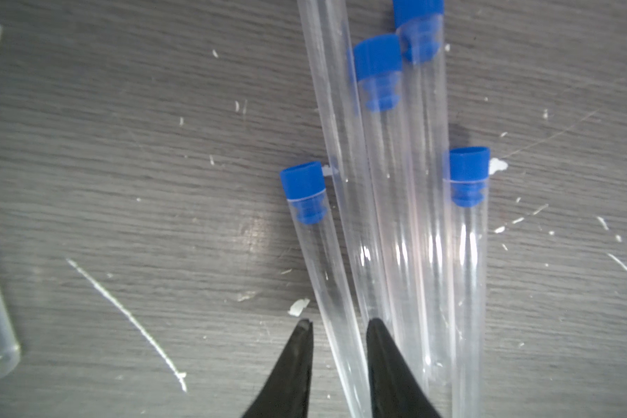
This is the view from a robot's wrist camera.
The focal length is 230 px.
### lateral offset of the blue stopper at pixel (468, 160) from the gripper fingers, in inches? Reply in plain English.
The left-right offset of the blue stopper at pixel (468, 160) with respect to the end effector is 1.9 inches to the right.

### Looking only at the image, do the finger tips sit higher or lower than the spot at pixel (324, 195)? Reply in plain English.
In the image, the finger tips appear lower than the spot at pixel (324, 195).

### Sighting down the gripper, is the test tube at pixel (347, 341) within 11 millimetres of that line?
No.

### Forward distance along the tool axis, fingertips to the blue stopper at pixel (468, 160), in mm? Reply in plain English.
Looking down the gripper's axis, the fingertips are behind the blue stopper at pixel (468, 160) by 20 millimetres.

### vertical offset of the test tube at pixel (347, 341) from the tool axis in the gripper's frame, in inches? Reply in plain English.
For the arm to point straight at the test tube at pixel (347, 341), its up/down shift in gripper coordinates is 0.8 inches down.

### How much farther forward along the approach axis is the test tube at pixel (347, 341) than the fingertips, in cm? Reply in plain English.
Moving straight along its axis, the tool tip reaches the level of the test tube at pixel (347, 341) after 1.1 centimetres.

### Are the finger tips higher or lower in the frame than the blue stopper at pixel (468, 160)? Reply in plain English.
In the frame, the finger tips appear lower than the blue stopper at pixel (468, 160).

